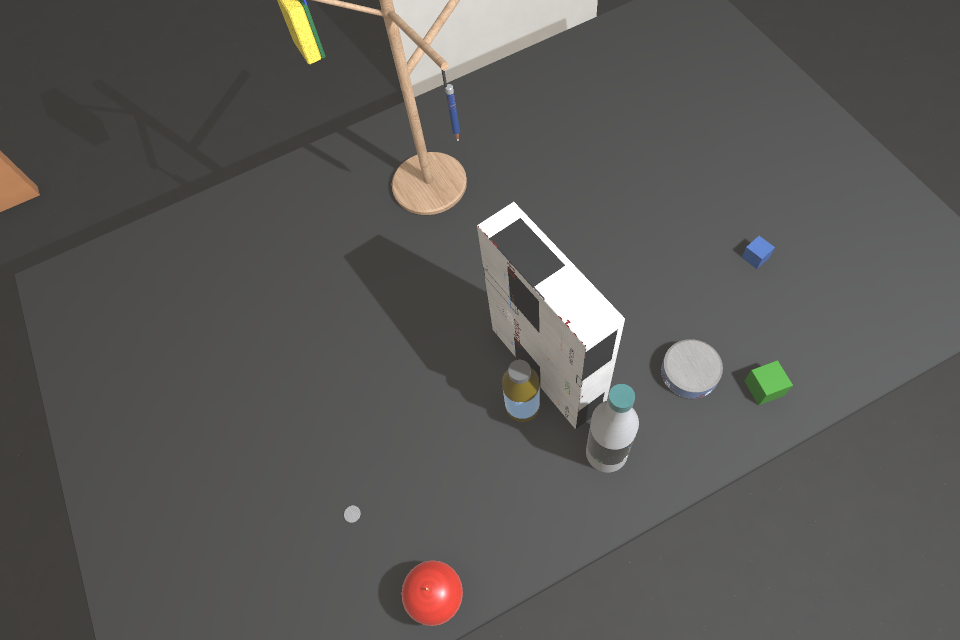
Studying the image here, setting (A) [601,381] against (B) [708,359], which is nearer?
(A) [601,381]

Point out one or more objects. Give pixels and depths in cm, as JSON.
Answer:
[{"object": "block", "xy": [758, 252], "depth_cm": 110.9}, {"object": "pen", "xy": [452, 110], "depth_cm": 90.7}]

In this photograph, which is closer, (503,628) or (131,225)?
(131,225)

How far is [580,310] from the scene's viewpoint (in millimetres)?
795

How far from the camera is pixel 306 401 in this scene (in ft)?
3.584

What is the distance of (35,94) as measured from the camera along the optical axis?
2.490 metres

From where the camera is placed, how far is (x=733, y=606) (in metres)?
1.554

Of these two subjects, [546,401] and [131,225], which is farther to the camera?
[131,225]

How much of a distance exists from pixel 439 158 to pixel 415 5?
956mm

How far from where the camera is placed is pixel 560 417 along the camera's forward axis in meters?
1.046

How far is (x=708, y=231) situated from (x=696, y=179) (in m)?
0.109

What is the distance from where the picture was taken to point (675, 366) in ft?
3.380

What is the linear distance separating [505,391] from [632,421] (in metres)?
0.187

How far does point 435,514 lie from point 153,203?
5.548ft

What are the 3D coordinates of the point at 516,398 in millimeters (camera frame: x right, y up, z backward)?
(50, -108, -962)

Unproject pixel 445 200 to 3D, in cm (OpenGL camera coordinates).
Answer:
(-6.1, 21.0, -122.9)

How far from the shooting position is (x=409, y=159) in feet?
4.192

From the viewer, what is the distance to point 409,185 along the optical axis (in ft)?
4.103
